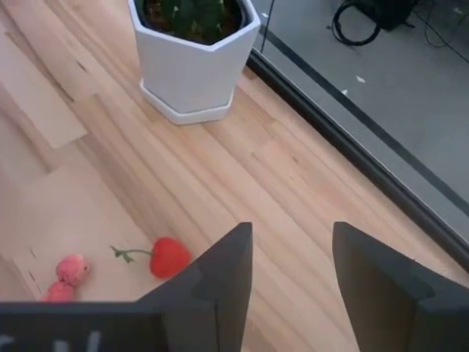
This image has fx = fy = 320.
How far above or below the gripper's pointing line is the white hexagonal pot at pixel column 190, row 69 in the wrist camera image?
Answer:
Up: 45 mm.
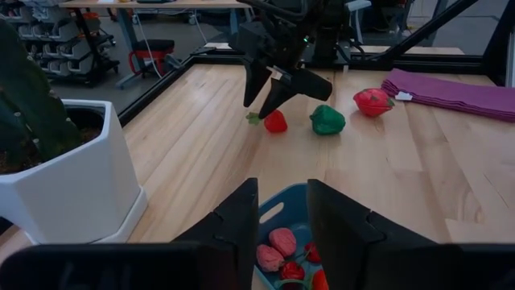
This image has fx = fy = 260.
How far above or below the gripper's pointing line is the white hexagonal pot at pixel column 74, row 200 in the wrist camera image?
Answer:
Down: 73 mm.
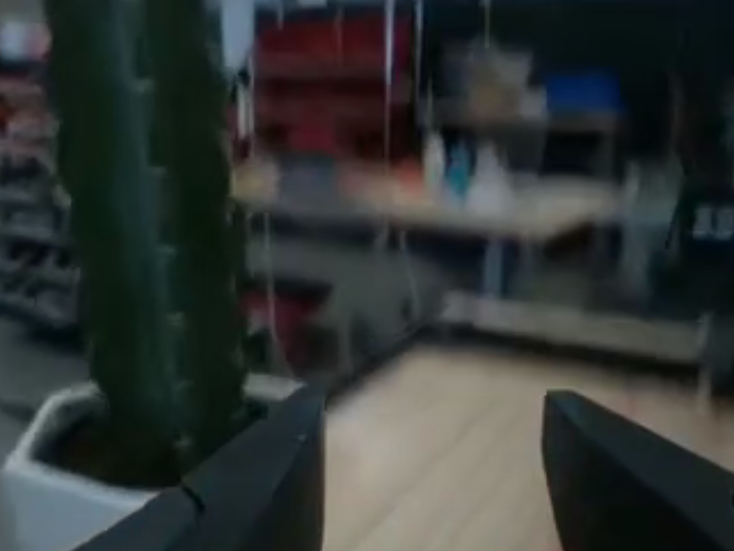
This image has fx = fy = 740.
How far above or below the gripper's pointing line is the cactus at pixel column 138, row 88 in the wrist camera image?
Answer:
Up: 37 mm.
